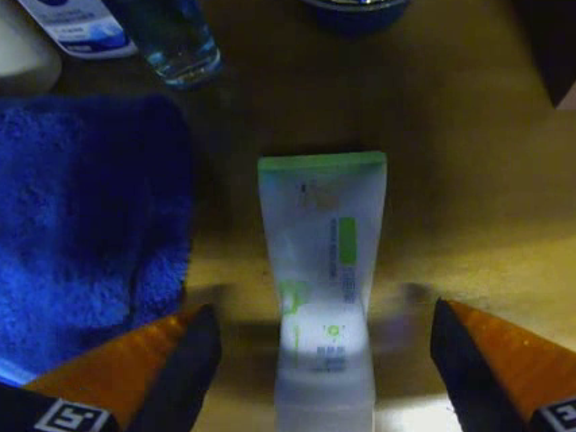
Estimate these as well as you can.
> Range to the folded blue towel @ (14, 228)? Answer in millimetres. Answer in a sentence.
It's roughly 145 mm from the lens.
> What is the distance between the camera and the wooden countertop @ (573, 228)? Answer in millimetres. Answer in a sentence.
The depth is 170 mm.
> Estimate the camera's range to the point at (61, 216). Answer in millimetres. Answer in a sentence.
The camera is 145 mm from the point at (61, 216).
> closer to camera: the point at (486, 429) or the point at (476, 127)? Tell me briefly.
The point at (486, 429), by the look of it.
